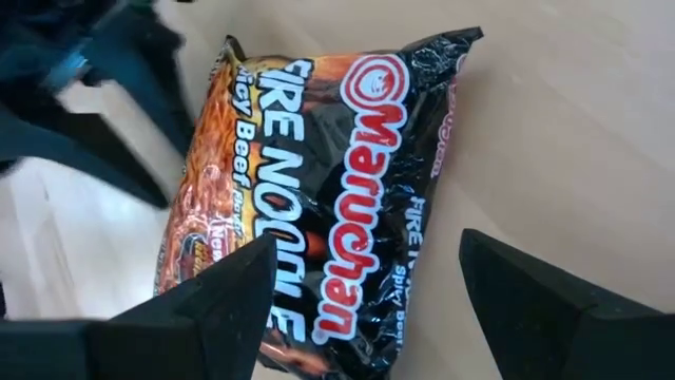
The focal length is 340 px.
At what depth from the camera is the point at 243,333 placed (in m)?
0.074

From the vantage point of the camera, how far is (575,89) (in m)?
0.114

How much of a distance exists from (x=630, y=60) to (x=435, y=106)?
6.3cm

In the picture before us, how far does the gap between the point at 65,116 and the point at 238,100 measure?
4.22 inches

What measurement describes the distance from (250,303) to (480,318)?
64 mm

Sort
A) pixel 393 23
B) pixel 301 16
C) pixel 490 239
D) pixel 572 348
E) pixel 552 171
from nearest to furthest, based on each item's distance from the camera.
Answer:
pixel 572 348 → pixel 490 239 → pixel 552 171 → pixel 393 23 → pixel 301 16

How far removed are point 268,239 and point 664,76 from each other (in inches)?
5.05

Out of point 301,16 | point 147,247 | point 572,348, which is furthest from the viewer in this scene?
point 147,247

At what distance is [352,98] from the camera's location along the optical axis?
0.374 feet

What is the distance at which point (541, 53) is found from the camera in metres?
0.121

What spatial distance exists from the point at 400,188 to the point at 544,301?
0.054m

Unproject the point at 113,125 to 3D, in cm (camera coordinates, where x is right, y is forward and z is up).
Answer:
(-16.5, 25.3, 4.8)

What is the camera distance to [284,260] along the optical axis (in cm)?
11.6

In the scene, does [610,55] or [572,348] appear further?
[610,55]

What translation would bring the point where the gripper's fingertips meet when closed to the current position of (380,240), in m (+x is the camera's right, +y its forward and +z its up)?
(0.004, 0.003, 0.002)

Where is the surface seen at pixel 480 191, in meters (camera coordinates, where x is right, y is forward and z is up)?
(0.052, 0.123, -0.001)

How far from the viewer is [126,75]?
0.160m

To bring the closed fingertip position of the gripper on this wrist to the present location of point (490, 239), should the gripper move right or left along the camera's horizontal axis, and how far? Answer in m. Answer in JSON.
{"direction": "right", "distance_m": 0.032}

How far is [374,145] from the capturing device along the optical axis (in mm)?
112

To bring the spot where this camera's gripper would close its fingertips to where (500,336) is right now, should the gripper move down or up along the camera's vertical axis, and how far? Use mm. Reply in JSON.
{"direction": "down", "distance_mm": 19}

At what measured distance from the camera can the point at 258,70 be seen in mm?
131

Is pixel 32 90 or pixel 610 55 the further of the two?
pixel 32 90

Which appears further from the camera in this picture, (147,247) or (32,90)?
(147,247)

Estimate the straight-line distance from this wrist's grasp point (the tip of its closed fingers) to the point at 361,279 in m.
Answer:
0.011

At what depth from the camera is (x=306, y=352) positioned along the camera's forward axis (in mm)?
115

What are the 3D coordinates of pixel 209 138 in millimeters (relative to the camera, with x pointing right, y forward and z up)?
(-52, 140, 21)
